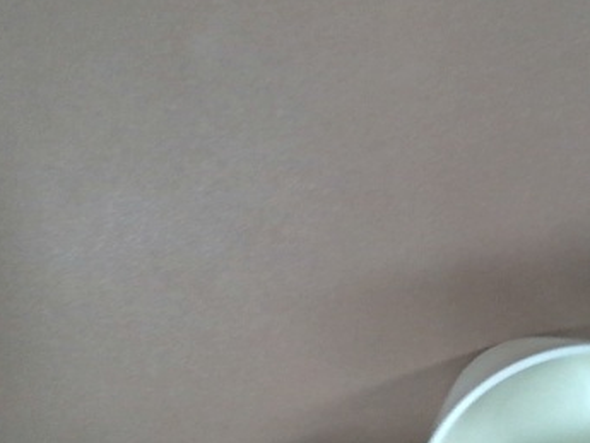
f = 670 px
What's the as-the-crow-flies distance from the spot at (257, 183) to the spot at (195, 183)? Measure in centimeters. Tell me briefly. I'd say 2.1 centimetres.
What is the depth value of the spot at (156, 105)? Measure in centimeters. Tell me briefly. 23.2 centimetres from the camera.
the depth at the spot at (277, 16)? Measure in centimeters. Tell me briefly. I'd estimate 22.5 centimetres.
what is distance of the spot at (65, 48) to the camera
Measure in centimeters. Tell me briefly. It's 23.9 centimetres away.
What's the z-distance of the spot at (370, 194) from the camera? Measure in centimeters. Tell me briefly. I'd estimate 21.7 centimetres.
So how far away from us is the spot at (195, 183) in this picture? Measure in centimeters. Tell me briefly. The depth is 22.8 centimetres.
Is the camera more than 12 centimetres away from the spot at (315, 185)? (yes/no) yes
